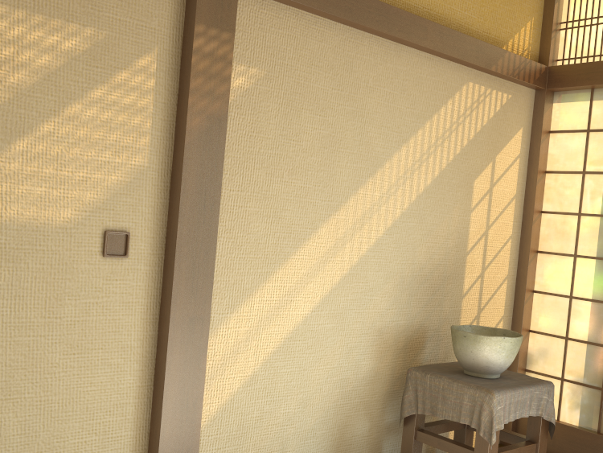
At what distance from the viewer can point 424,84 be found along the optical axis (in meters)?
3.76

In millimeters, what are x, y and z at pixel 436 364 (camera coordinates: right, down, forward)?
(714, 729, 3740)

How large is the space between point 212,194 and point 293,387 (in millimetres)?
1039

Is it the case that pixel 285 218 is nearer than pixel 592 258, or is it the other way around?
pixel 285 218

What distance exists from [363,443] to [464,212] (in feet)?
4.61

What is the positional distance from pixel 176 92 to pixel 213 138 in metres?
0.23

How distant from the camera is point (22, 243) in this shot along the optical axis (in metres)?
2.47

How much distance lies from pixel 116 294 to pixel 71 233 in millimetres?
291

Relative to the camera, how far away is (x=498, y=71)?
4055 mm

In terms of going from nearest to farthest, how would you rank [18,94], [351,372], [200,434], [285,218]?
[18,94] → [200,434] → [285,218] → [351,372]

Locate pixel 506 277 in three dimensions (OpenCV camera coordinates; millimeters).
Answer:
(1269, 313, 4387)

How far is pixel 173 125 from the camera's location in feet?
9.24

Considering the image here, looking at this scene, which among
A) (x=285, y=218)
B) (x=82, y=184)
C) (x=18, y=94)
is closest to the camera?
(x=18, y=94)

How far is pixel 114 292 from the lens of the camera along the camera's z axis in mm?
2703

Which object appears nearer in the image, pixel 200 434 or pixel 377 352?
pixel 200 434

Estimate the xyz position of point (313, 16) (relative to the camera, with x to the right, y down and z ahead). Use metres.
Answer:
(0.05, -0.95, 3.24)

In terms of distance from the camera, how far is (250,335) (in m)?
3.13

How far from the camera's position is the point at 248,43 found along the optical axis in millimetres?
3016

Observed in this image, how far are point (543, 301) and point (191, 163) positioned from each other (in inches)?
103

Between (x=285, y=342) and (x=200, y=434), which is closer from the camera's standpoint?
(x=200, y=434)

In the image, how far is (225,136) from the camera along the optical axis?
288 centimetres

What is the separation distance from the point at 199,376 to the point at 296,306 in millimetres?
611

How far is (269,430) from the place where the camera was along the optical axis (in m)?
3.24
